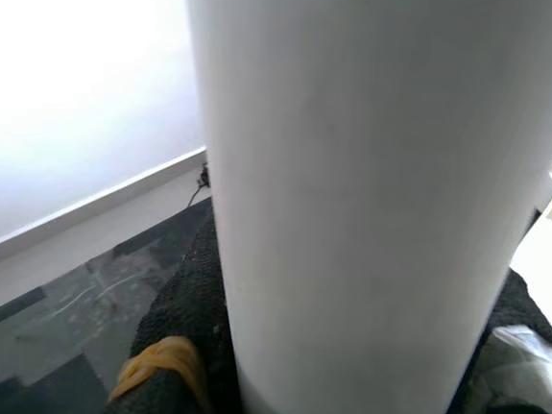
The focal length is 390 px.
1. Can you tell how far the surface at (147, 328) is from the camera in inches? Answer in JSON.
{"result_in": 2.4}
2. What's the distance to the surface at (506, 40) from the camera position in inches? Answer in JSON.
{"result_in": 1.6}
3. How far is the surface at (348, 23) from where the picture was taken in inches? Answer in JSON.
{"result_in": 1.7}
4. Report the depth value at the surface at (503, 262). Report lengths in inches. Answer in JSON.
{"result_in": 2.2}
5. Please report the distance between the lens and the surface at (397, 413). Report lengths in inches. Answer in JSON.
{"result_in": 2.4}
